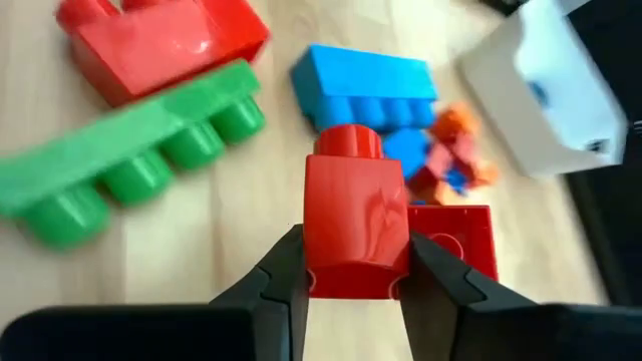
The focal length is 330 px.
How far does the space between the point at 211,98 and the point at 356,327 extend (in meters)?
0.169

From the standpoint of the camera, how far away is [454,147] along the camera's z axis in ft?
0.929

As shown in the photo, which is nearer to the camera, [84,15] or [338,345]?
[84,15]

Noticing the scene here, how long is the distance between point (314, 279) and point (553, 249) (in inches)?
16.72

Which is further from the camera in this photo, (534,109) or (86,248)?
(534,109)

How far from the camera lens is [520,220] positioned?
14.58 inches

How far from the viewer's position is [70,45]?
17.3cm

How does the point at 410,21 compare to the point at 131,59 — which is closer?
the point at 131,59

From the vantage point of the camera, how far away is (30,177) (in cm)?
12.2

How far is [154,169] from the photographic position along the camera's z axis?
0.149m

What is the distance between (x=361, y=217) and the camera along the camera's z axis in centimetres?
8.6

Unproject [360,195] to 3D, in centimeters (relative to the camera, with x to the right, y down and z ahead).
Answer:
(1.1, 0.4, 8.9)

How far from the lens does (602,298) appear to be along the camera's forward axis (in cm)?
42.1

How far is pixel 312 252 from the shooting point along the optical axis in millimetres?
82

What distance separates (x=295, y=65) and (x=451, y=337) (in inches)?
8.62

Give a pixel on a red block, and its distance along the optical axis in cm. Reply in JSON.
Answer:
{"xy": [355, 213], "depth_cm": 8.6}

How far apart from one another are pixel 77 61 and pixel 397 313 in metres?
0.254

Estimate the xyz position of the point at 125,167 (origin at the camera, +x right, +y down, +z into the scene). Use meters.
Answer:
(-0.088, -0.006, 0.143)
